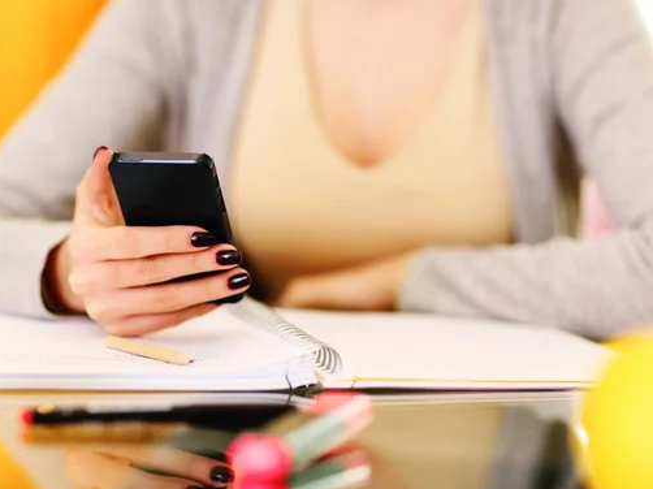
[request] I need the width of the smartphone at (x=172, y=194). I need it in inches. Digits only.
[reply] 2.0
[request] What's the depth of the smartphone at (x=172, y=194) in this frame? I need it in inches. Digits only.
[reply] 35.7
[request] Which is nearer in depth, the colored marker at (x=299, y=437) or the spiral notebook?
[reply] colored marker
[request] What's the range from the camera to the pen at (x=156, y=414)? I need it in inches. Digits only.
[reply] 32.6
